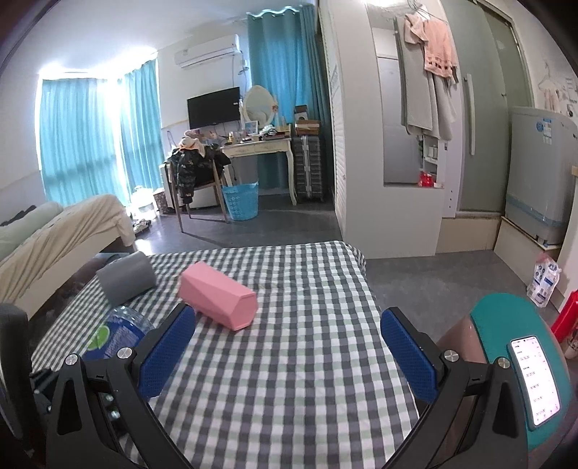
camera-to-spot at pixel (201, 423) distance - 14 centimetres
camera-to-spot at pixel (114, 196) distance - 130 centimetres
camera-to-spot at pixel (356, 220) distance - 118 centimetres
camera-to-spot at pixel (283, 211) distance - 221 centimetres
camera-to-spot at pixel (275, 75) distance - 210 centimetres
